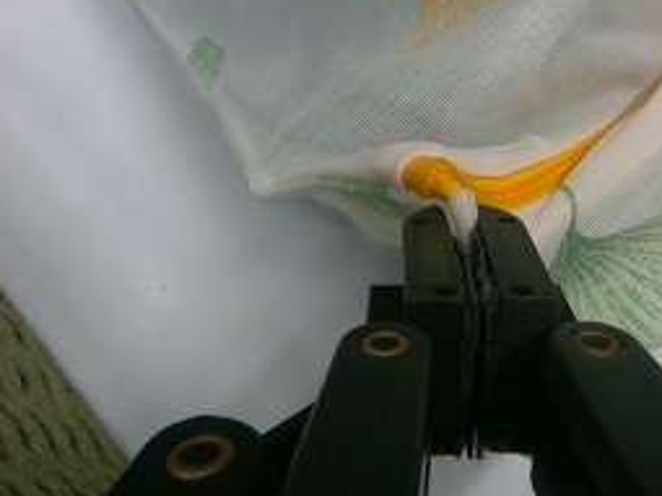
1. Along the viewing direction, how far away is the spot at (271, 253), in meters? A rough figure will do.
0.23 meters.
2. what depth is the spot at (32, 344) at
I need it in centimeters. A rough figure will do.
22 centimeters.
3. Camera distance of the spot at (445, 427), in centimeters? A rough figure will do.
8 centimeters.
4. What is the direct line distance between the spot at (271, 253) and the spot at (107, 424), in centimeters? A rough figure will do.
8 centimeters.
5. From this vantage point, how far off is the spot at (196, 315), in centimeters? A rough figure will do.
22 centimeters.
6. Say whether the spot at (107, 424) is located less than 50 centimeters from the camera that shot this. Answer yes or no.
Yes.
